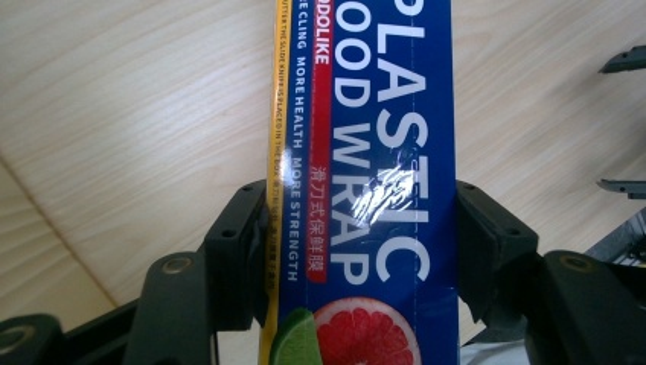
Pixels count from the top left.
Operator: From the camera, how far is the surface at (604, 244)?
Options: 34.8 inches | 56.0 inches | 21.7 inches | 13.5 inches
Robot: 13.5 inches
Operator: What's the z-distance of the surface at (192, 17) from the camera?
Options: 26.8 inches | 5.0 inches | 15.3 inches | 8.7 inches
Robot: 8.7 inches
Operator: What's the camera's distance to the surface at (442, 171)?
Options: 1.9 inches | 5.2 inches | 2.6 inches | 3.7 inches
Robot: 3.7 inches
Operator: The surface at (288, 286) vs the surface at (26, 35): is the first one nearer the camera?
Options: No | Yes
Robot: Yes
Operator: Checking: how far is the surface at (360, 254) from my camera right now?
Options: 2.2 inches | 3.4 inches | 1.3 inches
Robot: 3.4 inches
Operator: Tell me the distance from the viewpoint to the surface at (338, 126).
Options: 3.7 inches | 5.6 inches
Robot: 3.7 inches
Operator: Can you estimate how far the surface at (360, 254) is from the surface at (338, 126)?
Options: 0.4 inches | 1.4 inches | 0.7 inches
Robot: 1.4 inches
